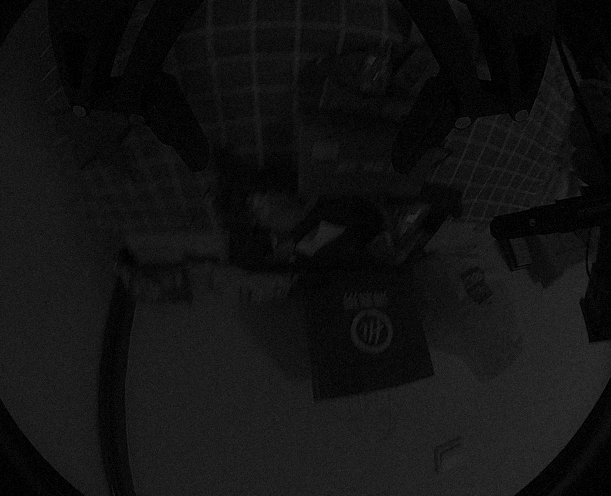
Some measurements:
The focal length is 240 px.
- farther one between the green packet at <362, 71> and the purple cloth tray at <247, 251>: the purple cloth tray
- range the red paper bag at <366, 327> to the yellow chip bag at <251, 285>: 0.238 metres
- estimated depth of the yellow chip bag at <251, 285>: 0.461 metres
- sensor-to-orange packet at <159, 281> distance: 0.447 metres
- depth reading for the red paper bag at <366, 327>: 0.400 metres
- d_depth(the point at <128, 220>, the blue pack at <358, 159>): 0.111 metres
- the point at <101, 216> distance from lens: 0.326 metres
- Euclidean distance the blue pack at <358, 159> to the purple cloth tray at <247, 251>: 0.245 metres
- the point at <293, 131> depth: 0.257 metres
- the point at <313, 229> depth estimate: 0.392 metres
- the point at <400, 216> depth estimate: 0.303 metres
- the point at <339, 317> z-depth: 0.409 metres
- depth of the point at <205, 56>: 0.172 metres
